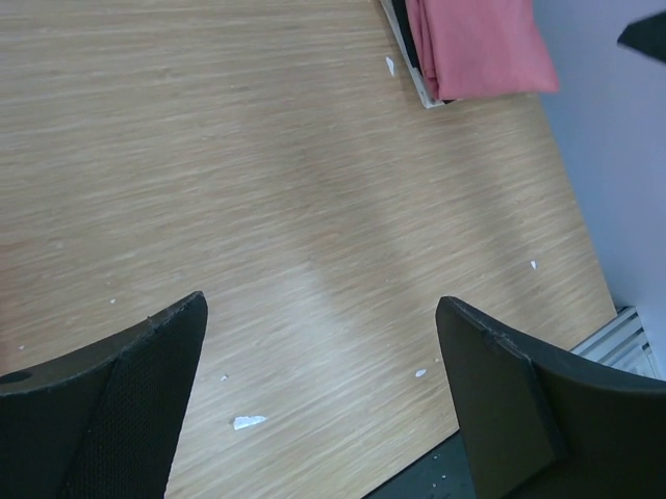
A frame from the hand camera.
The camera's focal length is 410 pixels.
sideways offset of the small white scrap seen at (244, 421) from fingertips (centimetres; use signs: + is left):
+9.2
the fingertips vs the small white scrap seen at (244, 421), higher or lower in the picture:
higher
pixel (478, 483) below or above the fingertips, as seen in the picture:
below
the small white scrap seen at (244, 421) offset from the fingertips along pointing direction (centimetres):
5.7
